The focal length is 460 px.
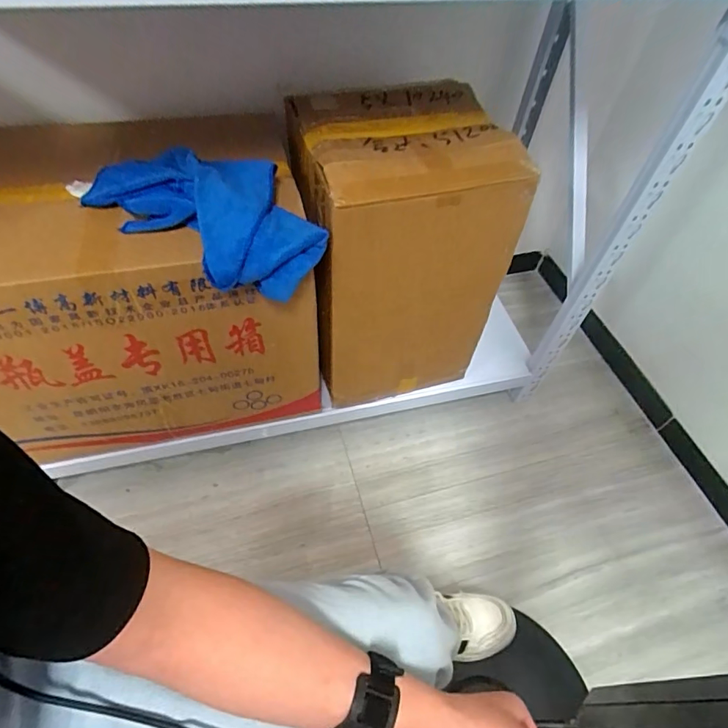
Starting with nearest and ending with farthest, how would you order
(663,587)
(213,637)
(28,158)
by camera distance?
(213,637) → (28,158) → (663,587)

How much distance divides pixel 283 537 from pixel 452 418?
1.643 ft

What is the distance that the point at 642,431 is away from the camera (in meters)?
1.199

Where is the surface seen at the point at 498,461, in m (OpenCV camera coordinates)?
(0.323, 0.235, 1.107)

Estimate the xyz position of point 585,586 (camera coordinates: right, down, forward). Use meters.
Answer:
(0.463, 0.467, 0.967)

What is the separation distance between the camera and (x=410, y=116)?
72.4 centimetres

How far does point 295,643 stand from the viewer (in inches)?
13.30

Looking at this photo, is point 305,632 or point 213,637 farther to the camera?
point 305,632

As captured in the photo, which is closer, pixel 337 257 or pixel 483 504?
pixel 337 257

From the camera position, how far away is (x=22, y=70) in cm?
77.0

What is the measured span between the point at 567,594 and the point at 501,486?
9.70 inches

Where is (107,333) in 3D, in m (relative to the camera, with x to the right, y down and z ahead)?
(-0.371, -0.044, 0.668)

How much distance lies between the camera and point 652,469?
3.728 ft

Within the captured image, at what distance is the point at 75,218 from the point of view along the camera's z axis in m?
0.665

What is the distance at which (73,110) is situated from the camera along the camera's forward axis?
2.728ft

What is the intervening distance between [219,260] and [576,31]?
79.6cm

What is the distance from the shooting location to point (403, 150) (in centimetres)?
65.8

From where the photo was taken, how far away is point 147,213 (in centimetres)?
64.2

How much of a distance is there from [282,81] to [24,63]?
1.450 ft

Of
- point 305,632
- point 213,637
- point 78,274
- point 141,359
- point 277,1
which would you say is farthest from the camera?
point 141,359

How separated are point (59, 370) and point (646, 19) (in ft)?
4.055

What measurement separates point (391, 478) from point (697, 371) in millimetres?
760

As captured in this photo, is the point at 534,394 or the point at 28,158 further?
the point at 534,394
